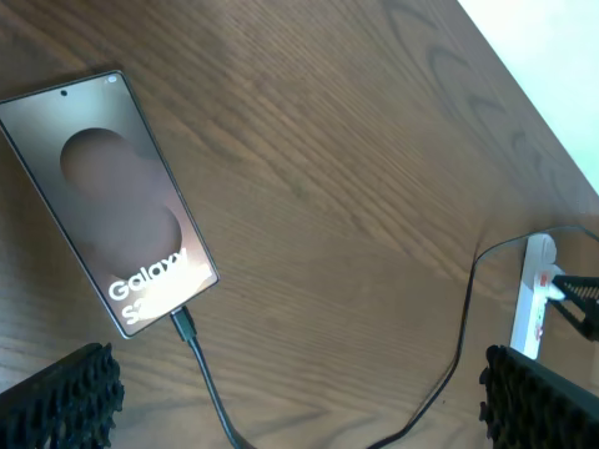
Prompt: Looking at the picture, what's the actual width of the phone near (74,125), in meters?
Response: 0.076 meters

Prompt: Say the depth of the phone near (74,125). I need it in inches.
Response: 9.6 inches

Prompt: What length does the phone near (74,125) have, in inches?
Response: 6.2 inches

